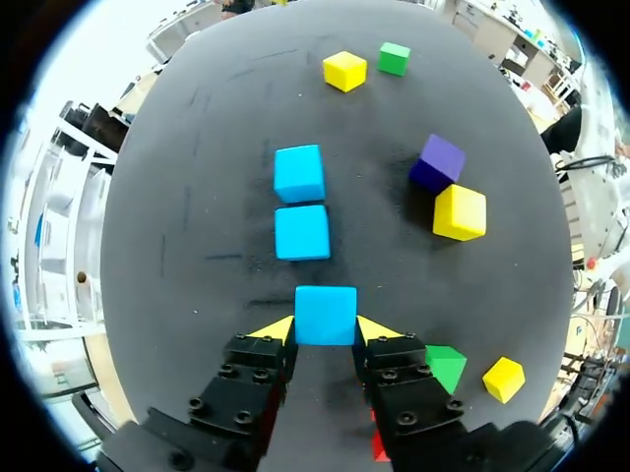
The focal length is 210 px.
Compared to 1.2 cm, is the blue cube at pixel [325, 309] wider? Answer yes or no.
Yes
The blue cube at pixel [325, 309] vs the purple cube at pixel [438, 167], which is nearer the lens?
blue cube
